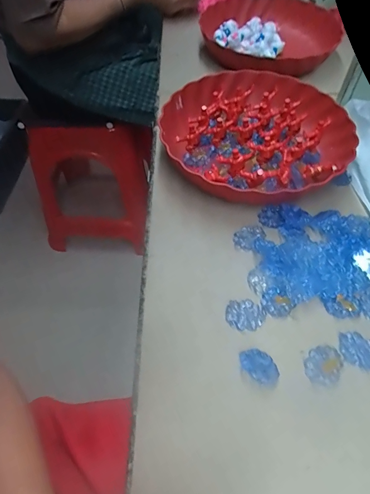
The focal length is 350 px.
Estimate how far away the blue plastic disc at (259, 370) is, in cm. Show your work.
Opposite edges: (241, 351), (277, 383)
Physical size ≈ 4.2 cm
Apparent size = √((277 − 241)² + (383 − 351)²) = 48 px
Depth = focal length × physical size / apparent size = 350 × 4.2 / 48 = 30.6 cm
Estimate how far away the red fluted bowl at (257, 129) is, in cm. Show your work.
Opposite edges: (159, 137), (358, 137)
Physical size ≈ 26.5 cm
Apparent size = 358 − 159 = 199 px
Depth = focal length × physical size / apparent size = 350 × 26.5 / 199 = 46.6 cm
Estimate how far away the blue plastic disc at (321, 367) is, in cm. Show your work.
Opposite edges: (324, 345), (324, 385)
Physical size ≈ 3.7 cm
Apparent size = 385 − 345 = 40 px
Depth = focal length × physical size / apparent size = 350 × 3.7 / 40 = 32.4 cm
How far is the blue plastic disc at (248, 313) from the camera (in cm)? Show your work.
Opposite edges: (225, 315), (266, 315)
Physical size ≈ 4.1 cm
Apparent size = 266 − 225 = 41 px
Depth = focal length × physical size / apparent size = 350 × 4.1 / 41 = 35.0 cm
